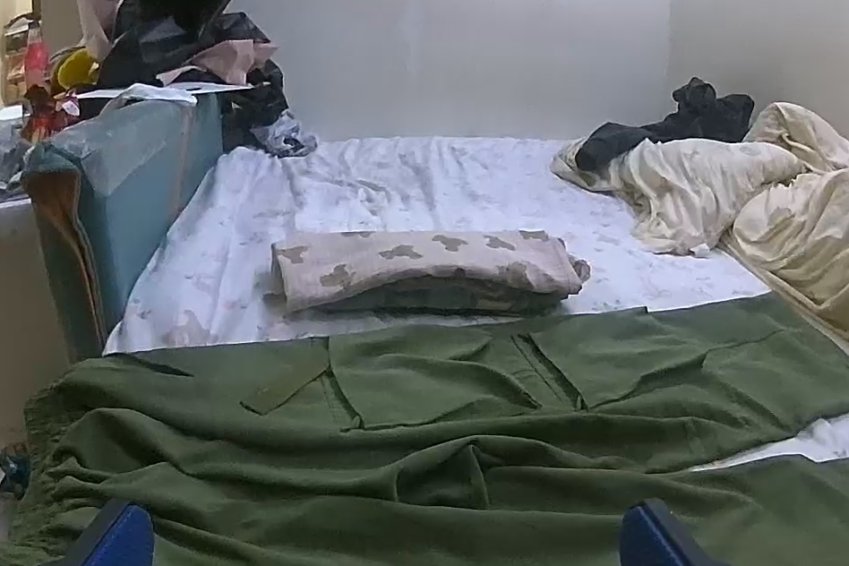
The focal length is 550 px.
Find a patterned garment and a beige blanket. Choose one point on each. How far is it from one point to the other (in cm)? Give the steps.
Patterned garment: pixel (348, 269), depth ~ 59.1 cm
Beige blanket: pixel (841, 244), depth ~ 59.8 cm
Gap in the image plane ~ 71.6 cm
Depth gap = 59.8 - 59.1 = 0.7 cm
Straight-line distance = sqrt(gap in the image plane**2 + depth gap**2) = sqrt(71.6**2 + 0.7**2) = 71.6 cm
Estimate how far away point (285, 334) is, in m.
0.56
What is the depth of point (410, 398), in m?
0.46
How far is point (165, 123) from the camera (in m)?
0.70
